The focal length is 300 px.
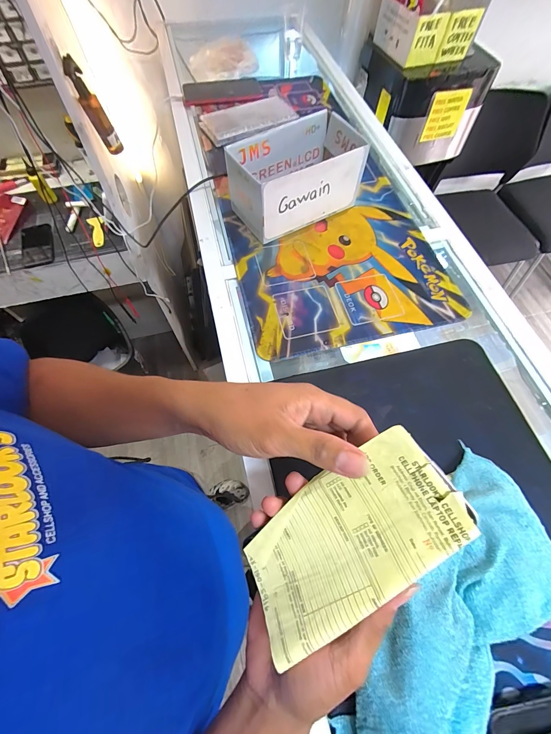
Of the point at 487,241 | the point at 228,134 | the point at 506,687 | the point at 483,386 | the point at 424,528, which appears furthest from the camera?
the point at 487,241

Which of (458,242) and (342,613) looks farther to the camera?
(458,242)

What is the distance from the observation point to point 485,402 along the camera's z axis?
13.88 inches

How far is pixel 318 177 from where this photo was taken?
1.341 ft

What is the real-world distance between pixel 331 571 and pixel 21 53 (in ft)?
3.828

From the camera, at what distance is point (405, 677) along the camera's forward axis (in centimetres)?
21.3

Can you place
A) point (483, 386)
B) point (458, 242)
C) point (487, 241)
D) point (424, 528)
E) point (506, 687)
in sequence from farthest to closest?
point (487, 241)
point (458, 242)
point (483, 386)
point (506, 687)
point (424, 528)

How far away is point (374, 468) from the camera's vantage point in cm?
20.8

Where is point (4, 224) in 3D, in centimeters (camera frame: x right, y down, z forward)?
(-77.7, -40.8, 86.3)

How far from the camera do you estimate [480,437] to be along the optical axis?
332mm

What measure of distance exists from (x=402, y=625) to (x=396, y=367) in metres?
0.248

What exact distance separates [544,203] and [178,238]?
1.945 meters

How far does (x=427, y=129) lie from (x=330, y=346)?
95.1 cm

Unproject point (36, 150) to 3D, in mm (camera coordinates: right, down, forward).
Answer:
(-723, -655, 912)

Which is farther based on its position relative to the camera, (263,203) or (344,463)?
(263,203)

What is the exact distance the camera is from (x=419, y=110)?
87.1cm

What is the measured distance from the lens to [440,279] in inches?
17.07

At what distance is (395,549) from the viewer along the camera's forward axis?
0.190 m

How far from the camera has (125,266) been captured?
85.7 cm

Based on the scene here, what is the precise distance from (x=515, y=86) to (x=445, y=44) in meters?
0.740

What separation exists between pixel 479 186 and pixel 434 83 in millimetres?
974

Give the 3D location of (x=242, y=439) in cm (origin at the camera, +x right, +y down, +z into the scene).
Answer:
(-2.3, 5.1, 21.4)

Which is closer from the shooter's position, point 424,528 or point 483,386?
point 424,528
